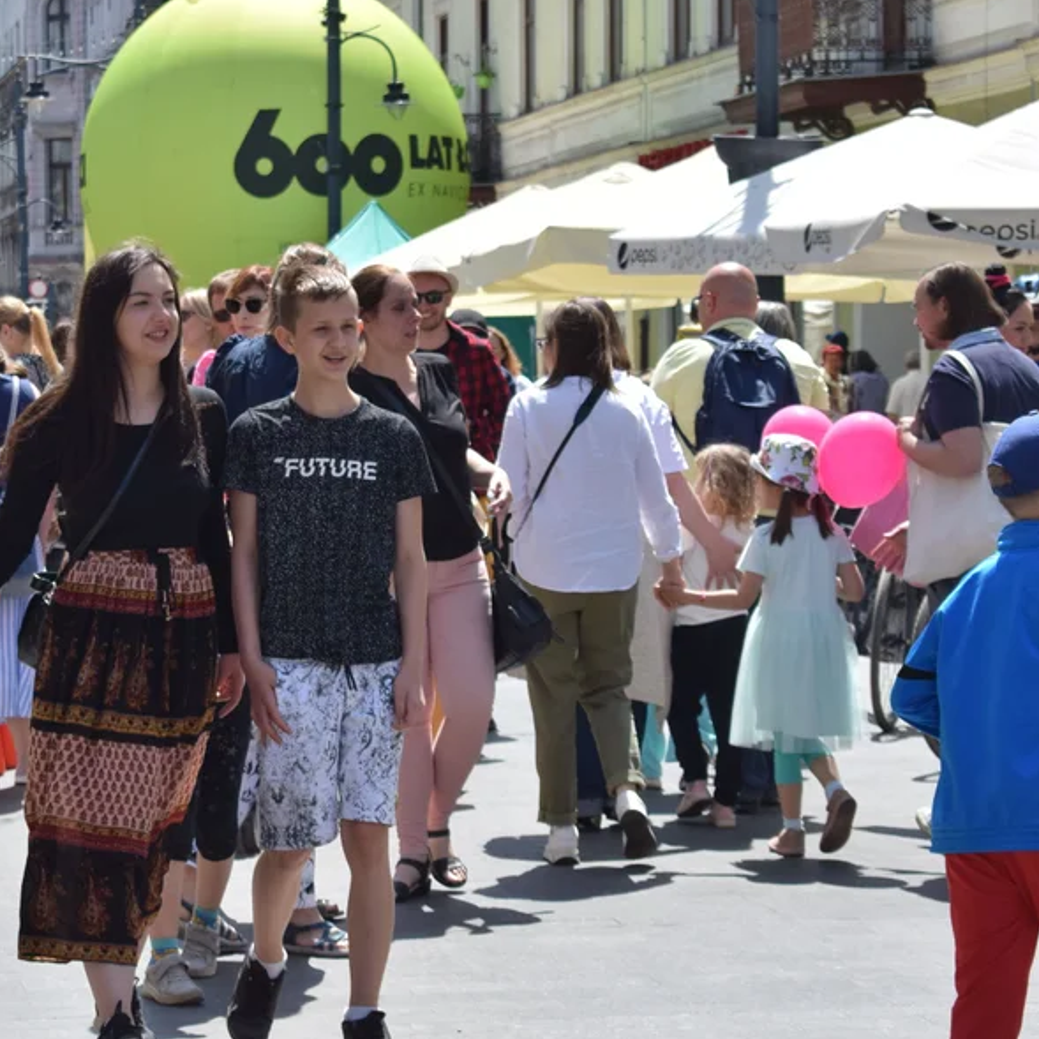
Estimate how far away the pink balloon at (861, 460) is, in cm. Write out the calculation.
Edges: (861, 411), (861, 507)
True span ≈ 32.4 cm
Apparent span = 507 − 411 = 96 px
Focal length ≈ 2630 px
Distance from the camera = focal length × true span ÷ apparent span = 2630 × 32.4 ÷ 96 = 887.6 cm
